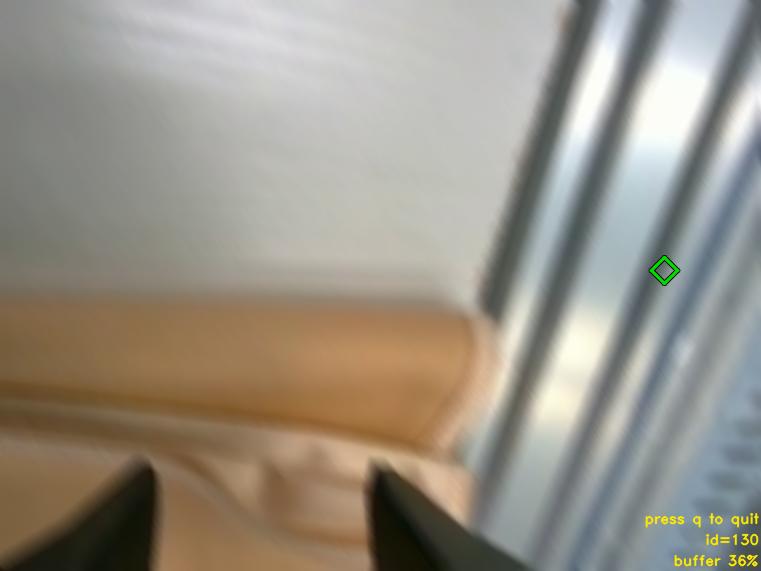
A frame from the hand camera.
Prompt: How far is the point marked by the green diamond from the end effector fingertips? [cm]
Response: 14.0 cm.

